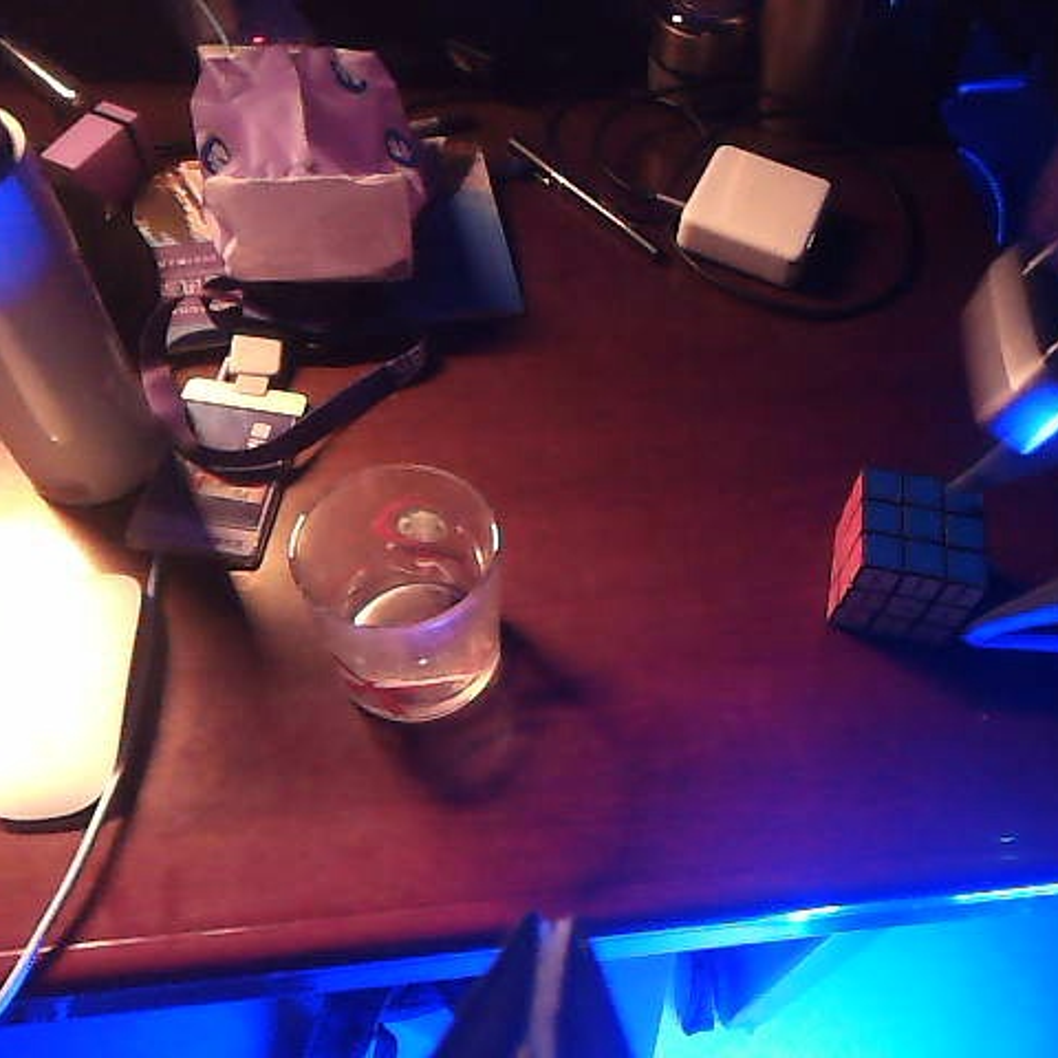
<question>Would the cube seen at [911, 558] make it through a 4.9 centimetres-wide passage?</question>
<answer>No.</answer>
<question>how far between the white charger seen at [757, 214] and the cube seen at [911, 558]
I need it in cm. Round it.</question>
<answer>27</answer>
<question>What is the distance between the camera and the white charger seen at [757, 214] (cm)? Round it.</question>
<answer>62</answer>
